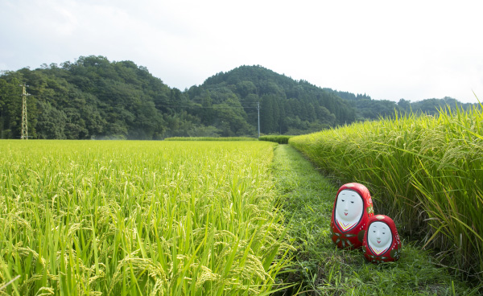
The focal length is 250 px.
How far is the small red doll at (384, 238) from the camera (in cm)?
195.9
